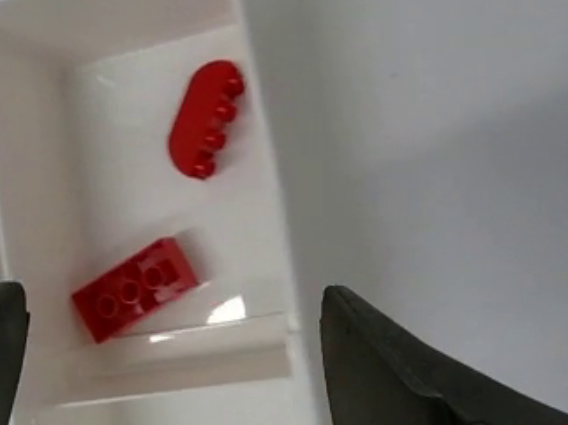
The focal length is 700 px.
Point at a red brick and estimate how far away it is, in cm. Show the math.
Location: (136, 284)
Edges: (83, 321), (186, 256)
Size in pixels = sqrt((186 - 83)**2 + (321 - 256)**2) = 122 px
Physical size ~ 6.9 cm
Distance = focal length * physical size / size in pixels = 700 * 6.9 / 122 = 39.6 cm
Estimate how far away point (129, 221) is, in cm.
39.9
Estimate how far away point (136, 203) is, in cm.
39.8
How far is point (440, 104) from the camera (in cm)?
35.5
